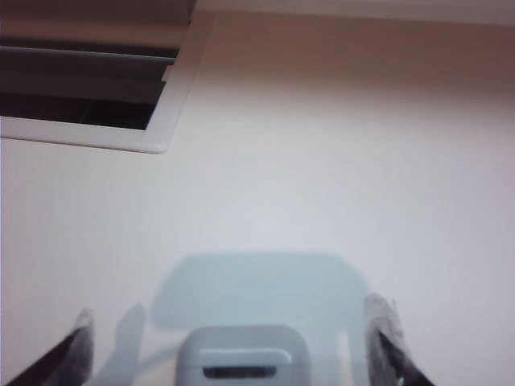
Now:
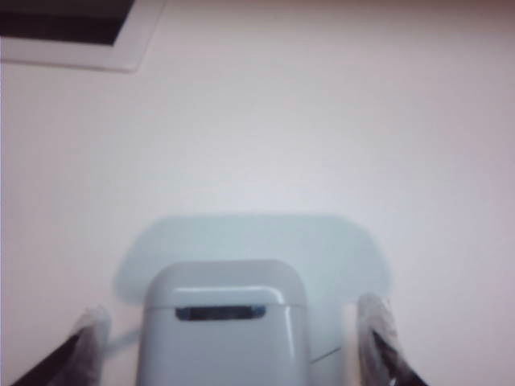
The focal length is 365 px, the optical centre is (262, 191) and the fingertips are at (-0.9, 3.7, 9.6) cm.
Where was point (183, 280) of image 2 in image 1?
[209, 342]
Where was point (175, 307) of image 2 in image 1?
[202, 367]
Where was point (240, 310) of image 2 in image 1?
[255, 370]
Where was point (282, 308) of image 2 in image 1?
[290, 368]
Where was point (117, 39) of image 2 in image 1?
[148, 125]
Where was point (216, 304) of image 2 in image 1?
[236, 365]
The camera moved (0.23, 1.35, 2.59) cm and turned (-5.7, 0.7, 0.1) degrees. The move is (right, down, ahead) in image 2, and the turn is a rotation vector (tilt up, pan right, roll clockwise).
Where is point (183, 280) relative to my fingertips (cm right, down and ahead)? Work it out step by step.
Same point in image 1: (209, 342)
Lens distortion: small
Without the rotation = (209, 342) rotated by (5.7, -0.7, -0.1) degrees = (207, 301)
Parallax in x = 207 - 183 = 24 px
Pixels from centre = 207 - 262 = -55 px
Depth = (focal length × move right - pixels from centre × move ahead) / parallax = (365 × 0.23 - (-55) × 2.59) / 24 = (83.95 - (-142.45)) / 24 = 226.4 / 24 = 9.4 cm
Right of the camera = (x - centre x) × depth / focal length = (183 - 262) × 9.4 / 365 = -2.0 cm
Down from the camera = (y - centre y) × depth / focal length = (280 - 191) × 9.4 / 365 = 2.3 cm
Offset = (right, down, depth) - fingertips = (-2.0, 2.3, 9.4) - (-0.9, 3.7, 9.6) = (-1.1, -1.4, -0.2) cm
Between the fingers? maybe
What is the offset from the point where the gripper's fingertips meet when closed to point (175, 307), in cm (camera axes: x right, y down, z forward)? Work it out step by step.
Same point in image 1: (202, 367)
Lens distortion: small
Without the rotation = (202, 367) rotated by (5.7, -0.7, -0.1) degrees = (200, 325)
Parallax in x = 200 - 175 = 25 px
Pixels from centre = 200 - 262 = -62 px
Depth = (focal length × move right - pixels from centre × move ahead) / parallax = (365 × 0.23 - (-62) × 2.59) / 25 = (83.95 - (-160.58)) / 25 = 244.53 / 25 = 9.8 cm
Right of the camera = (x - centre x) × depth / focal length = (175 - 262) × 9.8 / 365 = -2.3 cm
Down from the camera = (y - centre y) × depth / focal length = (307 - 191) × 9.8 / 365 = 3.1 cm
Offset = (right, down, depth) - fingertips = (-2.3, 3.1, 9.8) - (-0.9, 3.7, 9.6) = (-1.4, -0.6, 0.2) cm
Between the fingers? yes
